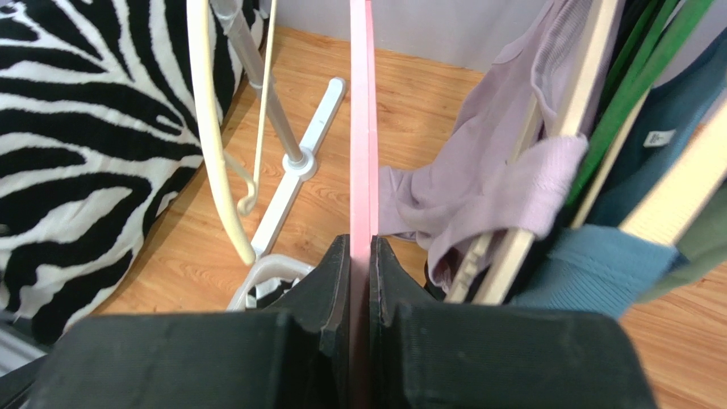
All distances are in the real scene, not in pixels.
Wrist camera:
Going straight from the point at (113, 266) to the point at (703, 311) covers 89.7 cm.
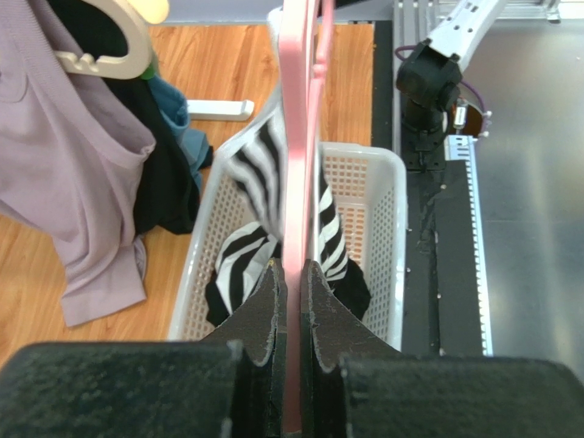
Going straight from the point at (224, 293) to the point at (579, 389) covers 47.1 cm.
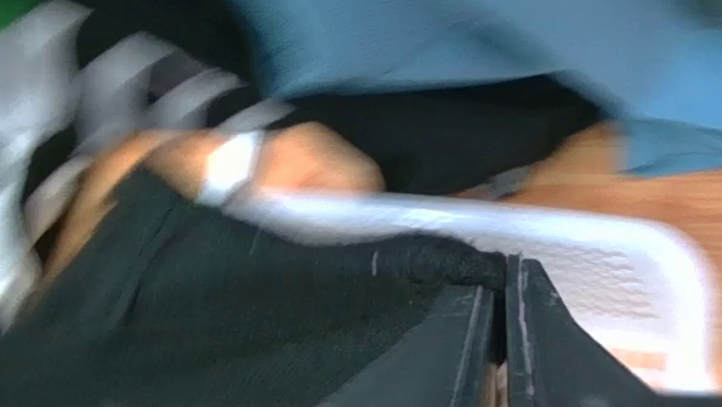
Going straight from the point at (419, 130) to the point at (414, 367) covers 28.7 cm.
